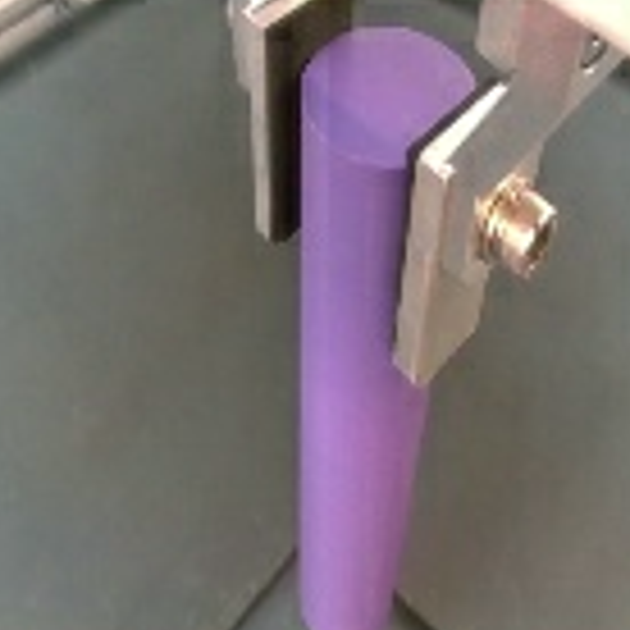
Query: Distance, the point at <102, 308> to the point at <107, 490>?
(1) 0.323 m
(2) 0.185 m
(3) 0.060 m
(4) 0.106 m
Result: (3)
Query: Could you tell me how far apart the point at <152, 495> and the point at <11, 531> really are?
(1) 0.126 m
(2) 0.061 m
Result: (2)
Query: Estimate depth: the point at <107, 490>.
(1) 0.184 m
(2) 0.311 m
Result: (2)
